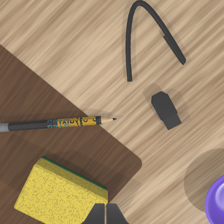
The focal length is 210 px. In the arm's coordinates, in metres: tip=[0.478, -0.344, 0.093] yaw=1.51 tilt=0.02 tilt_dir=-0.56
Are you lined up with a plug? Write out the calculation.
Plug: pixel (165, 109)
Spot straight below the gripper: (106, 145)
Error right in the picture ≈ 0.063 m
Error up in the picture ≈ 0.044 m
Picture right, in the arm's axes = (cos(yaw), sin(yaw)) = (cos(1.51), sin(1.51)) = (0.061, 0.998)
Picture up, in the arm's axes = (-sin(yaw), cos(yaw)) = (-0.998, 0.061)
Move = error right × picture right + error up × picture up = 0.063 × (0.061, 0.998) + 0.044 × (-0.998, 0.061) = (-0.040, 0.066) m
Goal = tip + move = (0.478, -0.344) + (-0.040, 0.066) = (0.438, -0.278) m
Length of the move = √((-0.040)² + 0.066²) = 0.077 m
Lined up (within 0.02 m)? 0.077 ≥ 0.02, so no
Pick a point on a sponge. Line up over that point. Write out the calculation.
Sponge: pixel (59, 194)
Spot straight below the gripper: (106, 145)
Error right in the picture ≈ -0.050 m
Error up in the picture ≈ -0.045 m
Picture right, in the arm's axes = (cos(yaw), sin(yaw)) = (cos(1.51), sin(1.51)) = (0.061, 0.998)
Picture up, in the arm's axes = (-sin(yaw), cos(yaw)) = (-0.998, 0.061)
Move = error right × picture right + error up × picture up = -0.050 × (0.061, 0.998) + (-0.045) × (-0.998, 0.061) = (0.042, -0.053) m
Goal = tip + move = (0.478, -0.344) + (0.042, -0.053) = (0.520, -0.397) m
Length of the move = √(0.042² + (-0.053)²) = 0.068 m
Already lined up (within 0.02 m)? 0.068 ≥ 0.02, so no
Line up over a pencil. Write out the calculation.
Pencil: pixel (52, 123)
Spot straight below the gripper: (106, 145)
Error right in the picture ≈ -0.060 m
Error up in the picture ≈ 0.027 m
Picture right, in the arm's axes = (cos(yaw), sin(yaw)) = (cos(1.51), sin(1.51)) = (0.061, 0.998)
Picture up, in the arm's axes = (-sin(yaw), cos(yaw)) = (-0.998, 0.061)
Move = error right × picture right + error up × picture up = -0.060 × (0.061, 0.998) + 0.027 × (-0.998, 0.061) = (-0.031, -0.058) m
Goal = tip + move = (0.478, -0.344) + (-0.031, -0.058) = (0.447, -0.402) m
Length of the move = √((-0.031)² + (-0.058)²) = 0.066 m
Already lined up (within 0.02 m)? 0.066 ≥ 0.02, so no
